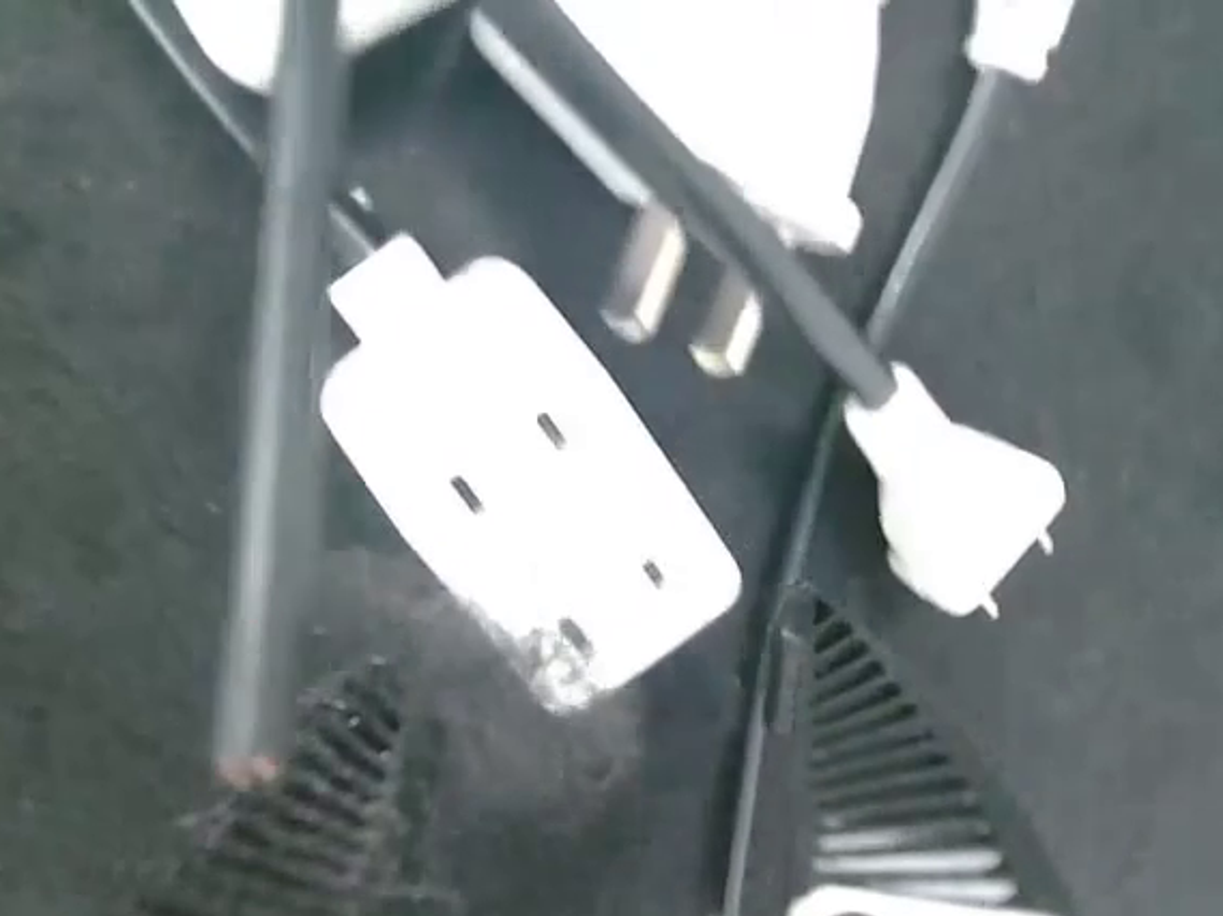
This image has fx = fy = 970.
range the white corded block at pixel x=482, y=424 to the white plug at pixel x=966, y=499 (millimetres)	69
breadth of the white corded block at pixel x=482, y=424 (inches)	1.2
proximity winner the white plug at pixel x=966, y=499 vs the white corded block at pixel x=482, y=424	white corded block
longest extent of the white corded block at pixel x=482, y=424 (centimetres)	6.1
